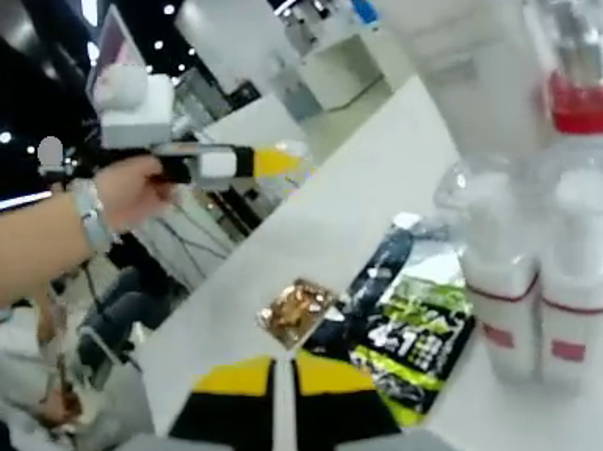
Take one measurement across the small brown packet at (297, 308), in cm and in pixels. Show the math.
Physical size ~ 6.3 cm
Endpoints: (272, 334), (321, 285)
Size in the image = sqrt((321 - 272)**2 + (334 - 285)**2) = 69 px
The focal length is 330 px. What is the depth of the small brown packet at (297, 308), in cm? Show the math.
Depth = focal length * physical size / size in the image = 330 * 6.3 / 69 = 30.1 cm
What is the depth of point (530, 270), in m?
0.085
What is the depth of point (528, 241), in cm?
8.3
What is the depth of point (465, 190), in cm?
9.2
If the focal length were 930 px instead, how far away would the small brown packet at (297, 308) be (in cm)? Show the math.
Depth = focal length * physical size / size in the image = 930 * 6.3 / 69 = 84.9 cm
